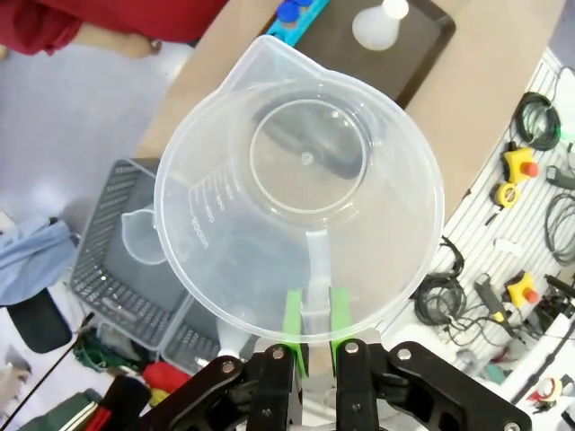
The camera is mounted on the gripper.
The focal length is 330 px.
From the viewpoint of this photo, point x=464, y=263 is 79.3 centimetres away.
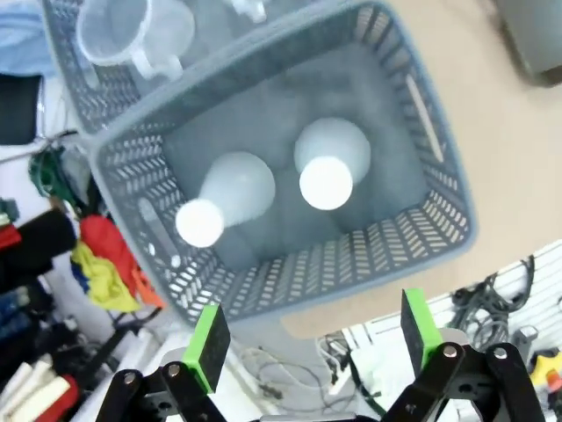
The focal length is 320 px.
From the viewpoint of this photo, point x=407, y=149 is 33.7 centimetres away.
